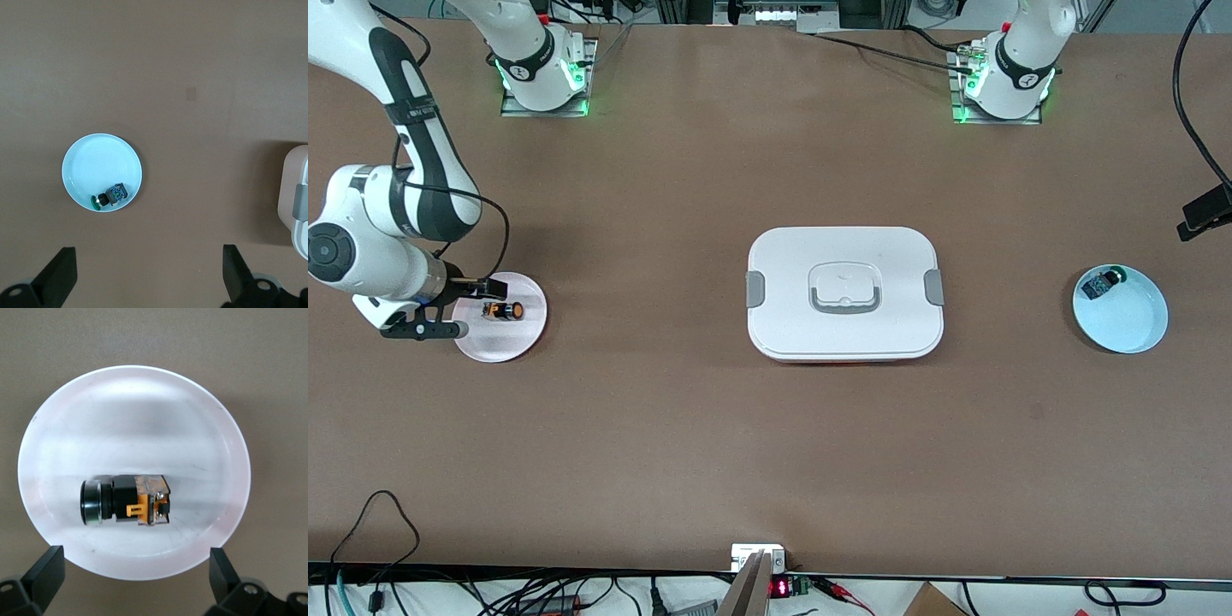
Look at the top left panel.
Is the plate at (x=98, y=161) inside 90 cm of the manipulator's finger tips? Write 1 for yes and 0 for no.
1
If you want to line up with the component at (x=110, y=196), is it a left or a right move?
left
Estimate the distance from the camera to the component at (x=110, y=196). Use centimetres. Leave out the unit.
56.5
